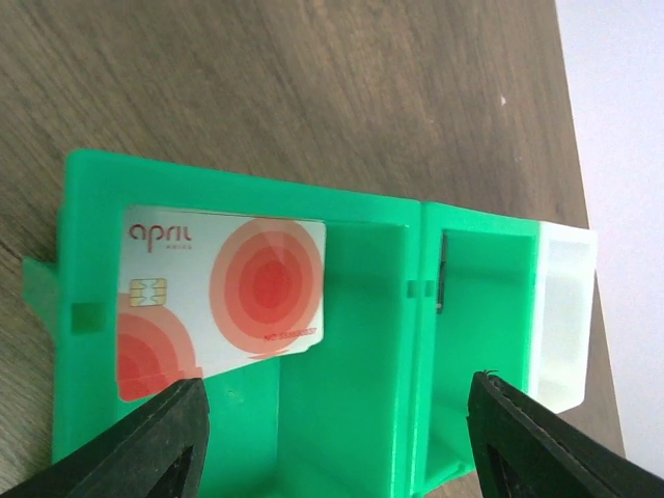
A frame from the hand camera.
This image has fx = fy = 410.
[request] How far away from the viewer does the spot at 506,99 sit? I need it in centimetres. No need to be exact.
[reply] 37 centimetres.
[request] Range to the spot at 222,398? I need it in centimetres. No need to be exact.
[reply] 19 centimetres.
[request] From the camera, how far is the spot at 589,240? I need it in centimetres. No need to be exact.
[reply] 31 centimetres.
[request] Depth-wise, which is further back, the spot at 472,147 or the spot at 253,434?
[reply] The spot at 472,147.
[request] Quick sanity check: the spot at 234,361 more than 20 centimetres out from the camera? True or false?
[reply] False.
